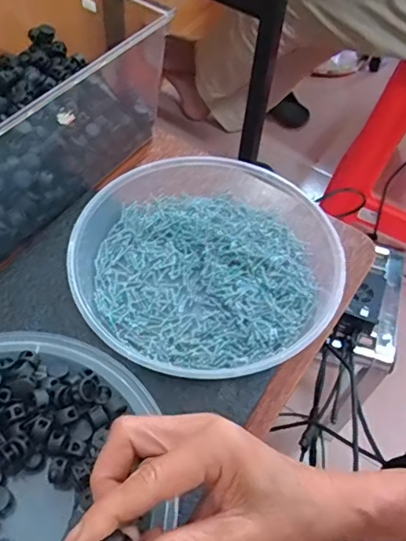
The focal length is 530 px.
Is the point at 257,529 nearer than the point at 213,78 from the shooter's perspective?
Yes

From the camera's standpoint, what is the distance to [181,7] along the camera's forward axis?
3.976 feet

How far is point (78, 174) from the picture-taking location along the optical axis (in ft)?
1.670

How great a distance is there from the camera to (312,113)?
1446 mm

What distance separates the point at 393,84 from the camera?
0.974 metres

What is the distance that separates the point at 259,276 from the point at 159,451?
0.749ft

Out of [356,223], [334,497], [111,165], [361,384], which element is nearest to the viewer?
[334,497]

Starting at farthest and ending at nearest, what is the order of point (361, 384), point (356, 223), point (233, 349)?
point (356, 223) → point (361, 384) → point (233, 349)

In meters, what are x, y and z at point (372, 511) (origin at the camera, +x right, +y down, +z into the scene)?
(0.086, 0.123, 0.269)

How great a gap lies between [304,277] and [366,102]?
1.018 m

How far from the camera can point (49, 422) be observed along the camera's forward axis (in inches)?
14.26

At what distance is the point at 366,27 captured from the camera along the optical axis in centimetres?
88.2

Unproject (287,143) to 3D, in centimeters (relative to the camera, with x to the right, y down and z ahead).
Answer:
(22.3, -33.8, 139.6)

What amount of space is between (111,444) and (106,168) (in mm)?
349

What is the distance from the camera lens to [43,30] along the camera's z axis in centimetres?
57.1

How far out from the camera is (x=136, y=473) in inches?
9.35

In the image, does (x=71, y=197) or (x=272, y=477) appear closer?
(x=272, y=477)

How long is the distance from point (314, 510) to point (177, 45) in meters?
1.278

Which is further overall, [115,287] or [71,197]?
[71,197]

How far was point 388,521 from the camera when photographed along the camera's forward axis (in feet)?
0.899

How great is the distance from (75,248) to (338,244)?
0.223 m

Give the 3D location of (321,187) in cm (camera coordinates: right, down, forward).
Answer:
(31.8, -22.3, 141.0)

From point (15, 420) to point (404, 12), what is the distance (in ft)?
2.723
